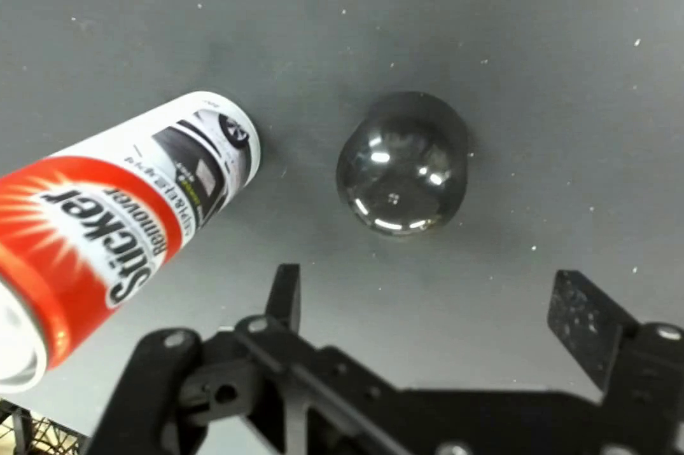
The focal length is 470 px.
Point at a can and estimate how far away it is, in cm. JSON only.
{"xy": [53, 240], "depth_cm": 12.4}
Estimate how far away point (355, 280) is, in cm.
26.7
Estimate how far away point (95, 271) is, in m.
0.132
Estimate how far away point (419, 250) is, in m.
0.248
